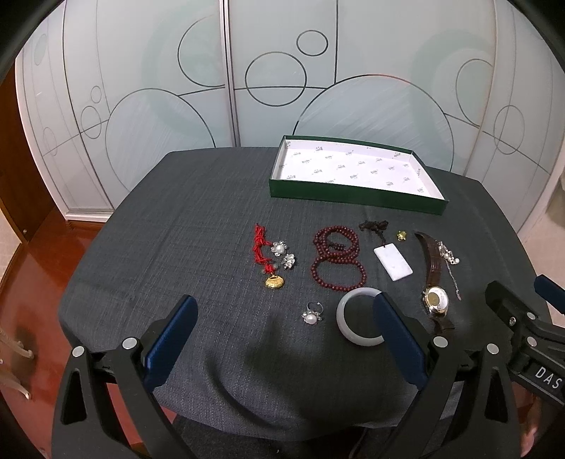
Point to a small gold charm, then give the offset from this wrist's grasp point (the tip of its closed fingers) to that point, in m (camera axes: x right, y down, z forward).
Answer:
(401,235), offset (0.175, -0.036, 0.164)

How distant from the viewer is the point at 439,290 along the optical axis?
22.2 cm

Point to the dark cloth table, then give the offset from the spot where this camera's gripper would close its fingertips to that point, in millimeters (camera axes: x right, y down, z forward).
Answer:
(198, 219), offset (-139, -61, 198)

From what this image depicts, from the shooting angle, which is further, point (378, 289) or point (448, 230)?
point (448, 230)

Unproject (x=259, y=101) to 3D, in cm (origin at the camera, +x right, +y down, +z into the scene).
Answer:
(-6.7, -34.2, 47.5)

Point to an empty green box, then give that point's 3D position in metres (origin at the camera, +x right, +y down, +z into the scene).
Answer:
[353, 194], at (0.111, -0.067, 0.337)

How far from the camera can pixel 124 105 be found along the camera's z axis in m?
0.464

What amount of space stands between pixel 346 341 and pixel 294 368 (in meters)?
0.059

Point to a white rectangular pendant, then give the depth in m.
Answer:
(393, 263), 0.261 m

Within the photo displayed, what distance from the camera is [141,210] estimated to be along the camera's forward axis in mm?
352

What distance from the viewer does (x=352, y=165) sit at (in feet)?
1.460

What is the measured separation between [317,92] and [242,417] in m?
0.606

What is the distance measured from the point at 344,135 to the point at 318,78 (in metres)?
0.166

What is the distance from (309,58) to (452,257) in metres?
0.503

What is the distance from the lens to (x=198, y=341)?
0.647 feet

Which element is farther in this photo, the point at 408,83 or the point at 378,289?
the point at 408,83

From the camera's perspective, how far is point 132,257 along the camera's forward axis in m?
0.275

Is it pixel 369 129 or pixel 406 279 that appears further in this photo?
pixel 369 129

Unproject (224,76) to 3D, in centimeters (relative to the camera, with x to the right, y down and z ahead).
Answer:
(-15.1, -39.9, 42.2)

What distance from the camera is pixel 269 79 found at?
0.427m

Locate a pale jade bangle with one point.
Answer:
[355,318]

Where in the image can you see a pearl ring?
(313, 314)

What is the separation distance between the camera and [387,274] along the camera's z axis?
0.833 ft
